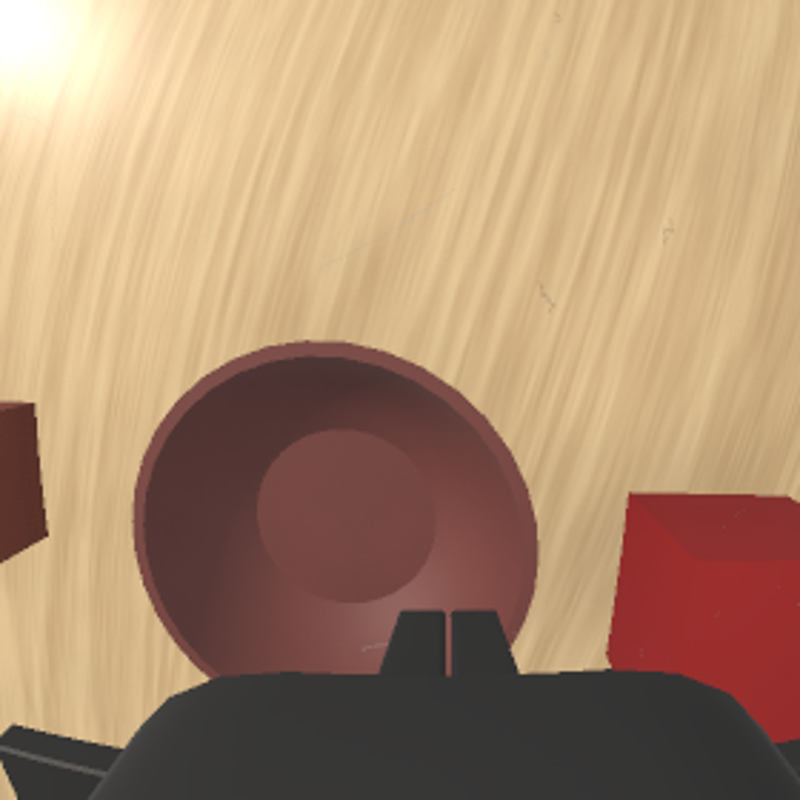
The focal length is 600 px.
<question>aim check on the bowl near [327, 512], tolerance 50 mm</question>
<answer>yes</answer>
<question>Work out how far left or right the cube near [747, 604] is from the claw. Measure in mm. Use signs: + is left.</question>
<answer>-57</answer>
<question>How big is the gap between the gripper tips and pixel [121, 535]? Measure in mm.</question>
<answer>103</answer>
<question>how far in front of the tool tip is the bowl near [327, 512], along the approach
Measure in mm.</question>
<answer>39</answer>
<question>How close are the fingertips to pixel [21, 24], distance-wise? Measure in mm.</question>
<answer>216</answer>
